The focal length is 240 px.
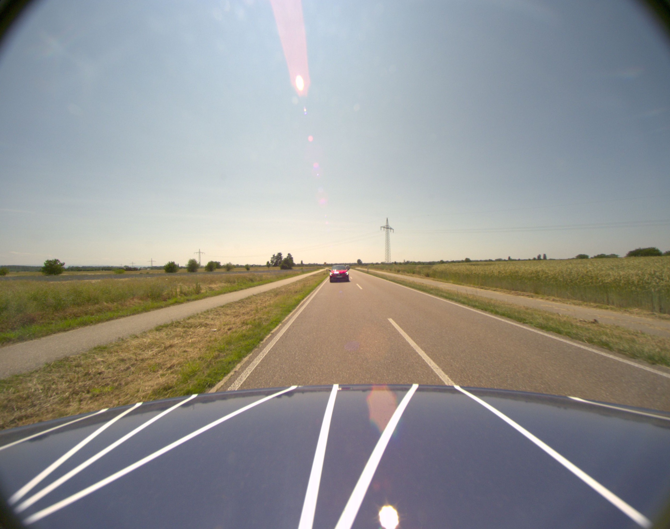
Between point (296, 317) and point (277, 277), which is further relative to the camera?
point (277, 277)

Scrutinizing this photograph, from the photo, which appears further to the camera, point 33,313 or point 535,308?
point 535,308

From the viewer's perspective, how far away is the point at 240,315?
368 inches

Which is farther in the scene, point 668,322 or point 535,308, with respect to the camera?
point 535,308

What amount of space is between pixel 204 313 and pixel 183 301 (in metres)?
4.20

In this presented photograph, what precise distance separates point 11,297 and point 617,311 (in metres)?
20.7

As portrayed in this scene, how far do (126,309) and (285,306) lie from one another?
7016 mm

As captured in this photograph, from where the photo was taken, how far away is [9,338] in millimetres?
6096

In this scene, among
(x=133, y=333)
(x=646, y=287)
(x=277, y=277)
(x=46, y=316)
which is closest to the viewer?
(x=133, y=333)

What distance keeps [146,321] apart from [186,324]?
7.00 ft

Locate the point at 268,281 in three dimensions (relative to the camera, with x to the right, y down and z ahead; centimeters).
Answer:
(-769, 167, 2651)

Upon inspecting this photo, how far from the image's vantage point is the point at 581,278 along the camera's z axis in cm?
1139

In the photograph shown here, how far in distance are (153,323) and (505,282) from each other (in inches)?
763

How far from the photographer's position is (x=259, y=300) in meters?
12.9

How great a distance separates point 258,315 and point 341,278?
49.9 feet

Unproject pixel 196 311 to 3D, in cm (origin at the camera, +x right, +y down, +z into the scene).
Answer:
(-608, 192, 1020)

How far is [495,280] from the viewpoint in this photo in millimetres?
16953

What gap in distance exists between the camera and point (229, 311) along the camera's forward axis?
10.0 m

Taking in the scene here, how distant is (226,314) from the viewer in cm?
946

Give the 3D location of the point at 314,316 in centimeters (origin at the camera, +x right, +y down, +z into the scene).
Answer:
(-73, 163, 785)

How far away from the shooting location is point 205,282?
18745 millimetres

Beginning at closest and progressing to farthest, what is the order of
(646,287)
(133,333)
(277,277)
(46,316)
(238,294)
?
(133,333) < (46,316) < (646,287) < (238,294) < (277,277)

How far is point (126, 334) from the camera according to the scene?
6.87m
